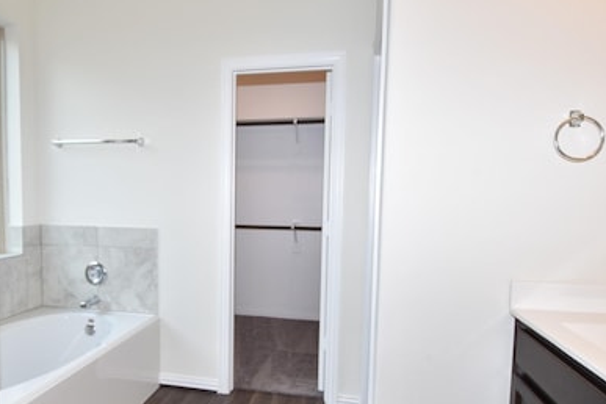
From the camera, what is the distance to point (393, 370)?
1.61 m

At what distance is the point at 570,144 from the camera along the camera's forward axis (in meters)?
1.58

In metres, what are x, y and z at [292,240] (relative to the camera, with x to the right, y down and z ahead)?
(-0.15, 0.38, 4.06)

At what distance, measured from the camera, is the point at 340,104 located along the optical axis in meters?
2.41

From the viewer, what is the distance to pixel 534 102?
5.14ft

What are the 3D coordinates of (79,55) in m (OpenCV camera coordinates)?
(-1.51, -0.99, 2.49)

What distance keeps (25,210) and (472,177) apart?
8.65 ft

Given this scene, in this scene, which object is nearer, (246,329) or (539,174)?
(539,174)

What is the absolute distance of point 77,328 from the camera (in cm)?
247

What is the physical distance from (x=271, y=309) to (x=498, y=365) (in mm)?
2748

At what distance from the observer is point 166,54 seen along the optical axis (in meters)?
2.46

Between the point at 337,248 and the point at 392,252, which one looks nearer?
the point at 392,252

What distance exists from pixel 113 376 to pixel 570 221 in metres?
2.15

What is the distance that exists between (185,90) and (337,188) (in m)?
1.13

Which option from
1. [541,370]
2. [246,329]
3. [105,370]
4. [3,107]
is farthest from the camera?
[246,329]

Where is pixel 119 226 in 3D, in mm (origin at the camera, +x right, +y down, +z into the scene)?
(-1240, 163, 2540)

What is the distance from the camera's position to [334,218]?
2.47 meters

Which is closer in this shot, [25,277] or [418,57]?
[418,57]

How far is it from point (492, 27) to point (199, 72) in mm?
1606

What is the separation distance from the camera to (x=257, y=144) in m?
4.02

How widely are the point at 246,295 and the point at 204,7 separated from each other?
2.75 meters

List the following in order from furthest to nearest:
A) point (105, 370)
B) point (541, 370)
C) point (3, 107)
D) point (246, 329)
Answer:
point (246, 329) → point (3, 107) → point (105, 370) → point (541, 370)

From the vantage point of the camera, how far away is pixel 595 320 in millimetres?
1514
